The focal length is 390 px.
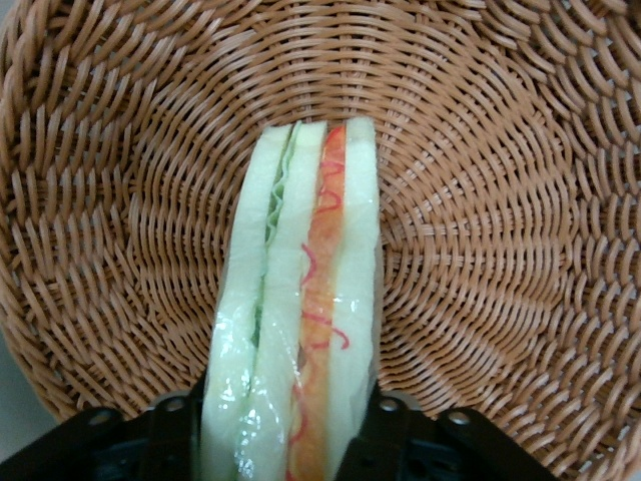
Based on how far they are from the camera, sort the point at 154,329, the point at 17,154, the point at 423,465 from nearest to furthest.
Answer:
1. the point at 423,465
2. the point at 17,154
3. the point at 154,329

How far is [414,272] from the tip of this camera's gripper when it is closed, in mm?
73

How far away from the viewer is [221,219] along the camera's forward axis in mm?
188

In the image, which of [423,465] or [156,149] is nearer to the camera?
[423,465]

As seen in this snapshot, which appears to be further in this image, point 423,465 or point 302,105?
point 302,105

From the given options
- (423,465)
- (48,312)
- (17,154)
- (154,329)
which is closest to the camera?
(423,465)

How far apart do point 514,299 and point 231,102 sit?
162mm

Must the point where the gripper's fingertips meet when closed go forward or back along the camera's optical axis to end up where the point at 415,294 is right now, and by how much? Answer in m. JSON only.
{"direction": "forward", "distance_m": 0.027}

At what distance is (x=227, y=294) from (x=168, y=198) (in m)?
0.09

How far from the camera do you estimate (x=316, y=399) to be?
0.10m

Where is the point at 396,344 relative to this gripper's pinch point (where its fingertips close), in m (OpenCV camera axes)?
(0.049, -0.002, 0.034)

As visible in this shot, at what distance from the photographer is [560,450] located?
0.17m

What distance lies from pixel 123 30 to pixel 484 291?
0.627ft

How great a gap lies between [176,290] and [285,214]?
10.1 centimetres

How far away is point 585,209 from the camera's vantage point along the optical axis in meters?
0.17

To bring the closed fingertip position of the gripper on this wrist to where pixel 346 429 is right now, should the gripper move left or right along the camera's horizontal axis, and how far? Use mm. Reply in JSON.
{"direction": "right", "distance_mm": 18}

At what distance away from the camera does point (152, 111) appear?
0.18 m

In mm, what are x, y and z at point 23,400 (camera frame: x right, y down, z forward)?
(-185, 95, 238)

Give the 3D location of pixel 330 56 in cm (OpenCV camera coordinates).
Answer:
(0.3, -8.2, 16.8)

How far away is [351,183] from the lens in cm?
13.3

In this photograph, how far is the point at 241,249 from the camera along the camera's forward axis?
0.12 meters

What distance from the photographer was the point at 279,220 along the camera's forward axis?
0.414 ft

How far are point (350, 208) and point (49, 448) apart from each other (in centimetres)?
10.4

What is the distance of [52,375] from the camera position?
6.81 inches

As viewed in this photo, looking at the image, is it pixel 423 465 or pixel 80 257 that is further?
pixel 80 257

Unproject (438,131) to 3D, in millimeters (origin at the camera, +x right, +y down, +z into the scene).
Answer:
(51, -51, 172)

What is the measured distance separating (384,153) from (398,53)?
0.139 feet
